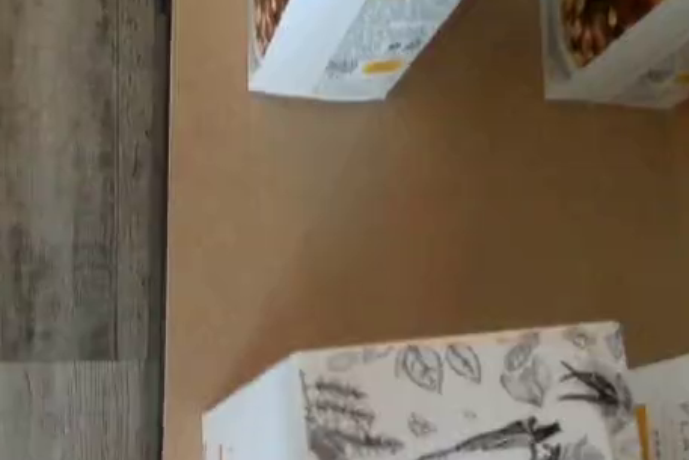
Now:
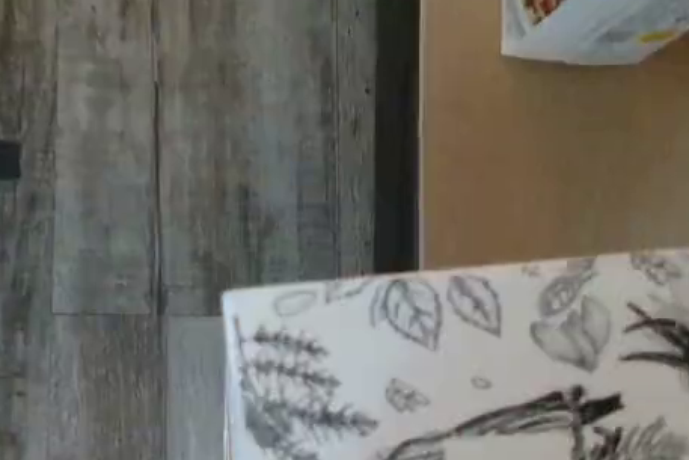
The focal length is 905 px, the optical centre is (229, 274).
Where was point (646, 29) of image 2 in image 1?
[362, 57]
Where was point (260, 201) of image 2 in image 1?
[33, 242]
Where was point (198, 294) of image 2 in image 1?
out of view
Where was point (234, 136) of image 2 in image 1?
[8, 178]
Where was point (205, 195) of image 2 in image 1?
out of view
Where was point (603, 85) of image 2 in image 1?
[347, 119]
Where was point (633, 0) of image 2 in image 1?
[335, 21]
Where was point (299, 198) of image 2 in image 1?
[74, 240]
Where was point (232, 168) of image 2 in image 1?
[5, 209]
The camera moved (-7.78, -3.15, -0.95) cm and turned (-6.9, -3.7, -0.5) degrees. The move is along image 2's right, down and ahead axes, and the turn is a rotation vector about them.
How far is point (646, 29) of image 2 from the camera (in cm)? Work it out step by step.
In image 1: (362, 57)
Lens distortion: small
Corrected for the turn = (362, 57) rotated by (6.9, 3.7, 0.5) degrees = (431, -64)
Shift in x = 431 - 646 = -215 px
Pixels from centre = 431 - 229 = 202 px
Depth = (focal length * move right - pixels from centre * move ahead) / shift = (905 * (-7.78) - 202 * (-0.95)) / (-215) = (-7040.9 - (-191.9)) / (-215) = -6849 / (-215) = 31.9 cm
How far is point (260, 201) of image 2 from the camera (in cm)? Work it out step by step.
In image 1: (33, 242)
Lens distortion: small
Corrected for the turn = (33, 242) rotated by (6.9, 3.7, 0.5) degrees = (92, 131)
Shift in x = 92 - 260 = -168 px
Pixels from centre = 92 - 229 = -137 px
Depth = (focal length * move right - pixels from centre * move ahead) / shift = (905 * (-7.78) - (-137) * (-0.95)) / (-168) = (-7040.9 - 130.15) / (-168) = -7171.05 / (-168) = 42.7 cm
